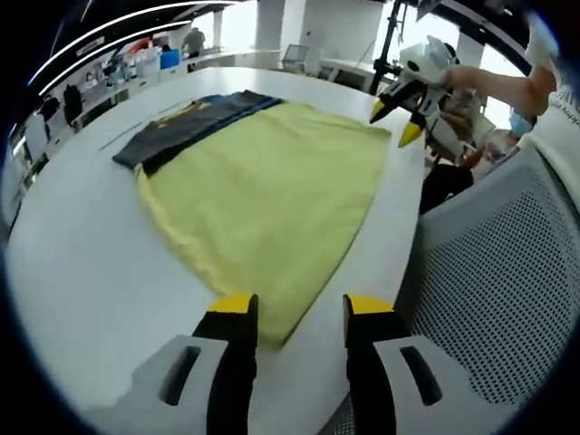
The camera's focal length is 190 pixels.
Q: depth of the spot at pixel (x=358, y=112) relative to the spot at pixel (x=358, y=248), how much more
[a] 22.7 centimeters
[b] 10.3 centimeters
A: [a]
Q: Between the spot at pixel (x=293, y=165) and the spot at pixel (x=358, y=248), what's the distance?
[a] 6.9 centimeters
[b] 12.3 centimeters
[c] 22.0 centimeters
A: [b]
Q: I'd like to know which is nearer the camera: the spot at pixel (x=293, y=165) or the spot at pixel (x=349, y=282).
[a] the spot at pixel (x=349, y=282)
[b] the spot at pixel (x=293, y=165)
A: [a]
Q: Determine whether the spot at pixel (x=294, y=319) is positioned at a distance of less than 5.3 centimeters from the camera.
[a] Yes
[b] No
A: [b]
